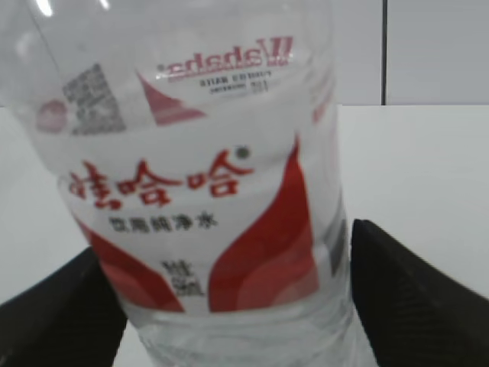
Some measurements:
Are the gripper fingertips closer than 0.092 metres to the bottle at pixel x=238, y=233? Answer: Yes.
